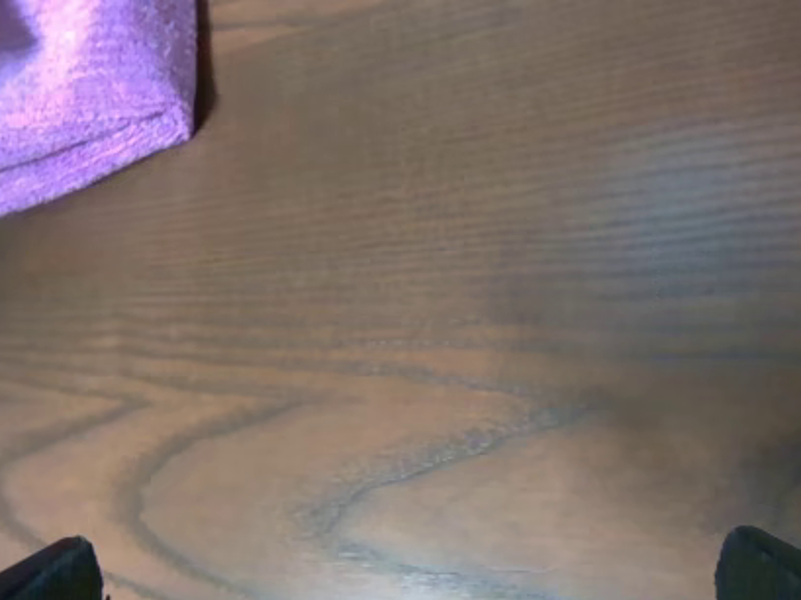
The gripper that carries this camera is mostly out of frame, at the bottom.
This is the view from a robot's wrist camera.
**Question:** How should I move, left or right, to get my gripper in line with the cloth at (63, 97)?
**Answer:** Left.

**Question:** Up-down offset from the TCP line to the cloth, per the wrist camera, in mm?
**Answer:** Up by 56 mm.

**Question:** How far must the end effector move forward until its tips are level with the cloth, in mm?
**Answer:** 246 mm.

